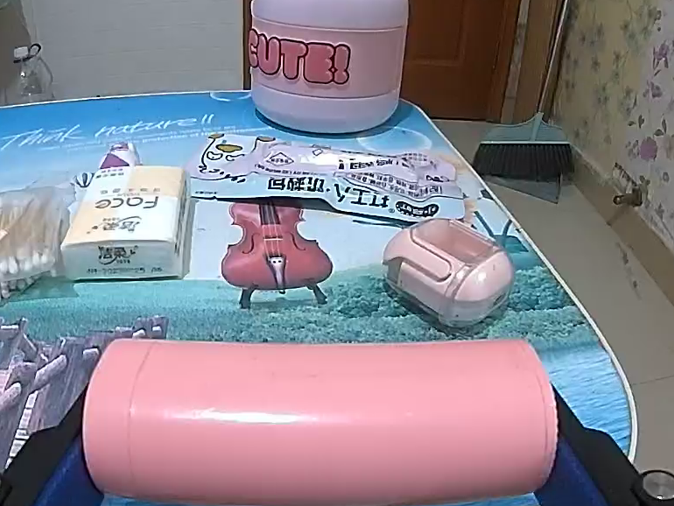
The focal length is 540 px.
Query: is the small pink case seen at (450, 275) more than 0.03 m across
(a) No (b) Yes
Result: b
Query: Which way along the image's horizontal axis does the printed packet need to go to meet the small pink case seen at (450, 275)? Choose left or right.
(a) right (b) left
Result: a
Query: Which 3D move takes the broom seen at (529, 144) to the printed packet seen at (336, 174), stated as camera left/right, up/down and forward/back distances?
(a) left: 0.575 m, then up: 0.197 m, then back: 1.122 m (b) right: 0.575 m, then up: 0.197 m, then back: 1.122 m (c) right: 0.575 m, then down: 0.197 m, then back: 1.122 m (d) left: 0.575 m, then down: 0.197 m, then back: 1.122 m
Result: d
Query: In comparison with the pink cylinder, is the small pink case seen at (450, 275) positioned left or right in the photo?
(a) left (b) right
Result: b
Query: To get to the printed packet, what vertical direction in the photo does the pink cylinder need to move in?
(a) down (b) up
Result: b
